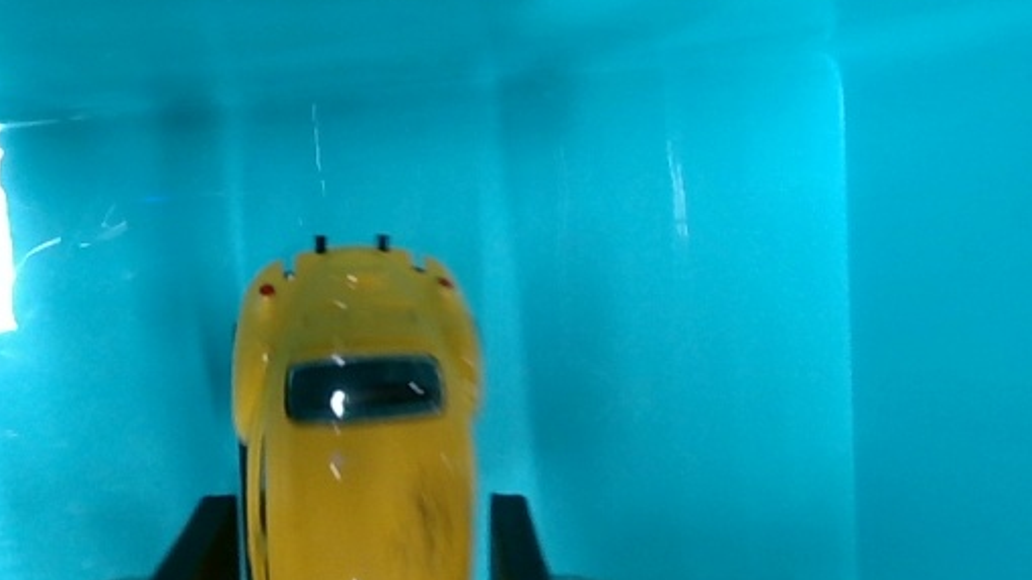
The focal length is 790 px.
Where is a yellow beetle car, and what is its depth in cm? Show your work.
Location: (357, 366)
Edges: (244, 477), (473, 475)
Apparent span = √((473 - 244)² + (477 - 475)²) = 229 px
True span ≈ 3.9 cm
Depth = focal length · true span / apparent span = 790 · 3.9 / 229 = 13.5 cm
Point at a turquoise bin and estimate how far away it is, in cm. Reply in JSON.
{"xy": [722, 159], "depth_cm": 20.9}
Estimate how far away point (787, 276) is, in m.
0.22
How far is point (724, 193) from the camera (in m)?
0.21
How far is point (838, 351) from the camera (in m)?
0.23
